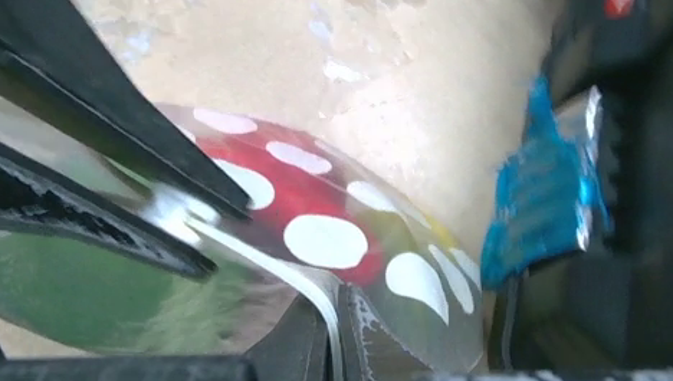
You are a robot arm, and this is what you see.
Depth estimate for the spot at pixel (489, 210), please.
about 37.7 centimetres
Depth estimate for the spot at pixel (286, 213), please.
about 15.4 centimetres
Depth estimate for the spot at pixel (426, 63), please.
about 41.4 centimetres
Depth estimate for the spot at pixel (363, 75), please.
about 40.9 centimetres
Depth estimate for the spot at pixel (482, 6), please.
about 43.3 centimetres
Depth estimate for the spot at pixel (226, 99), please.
about 39.8 centimetres
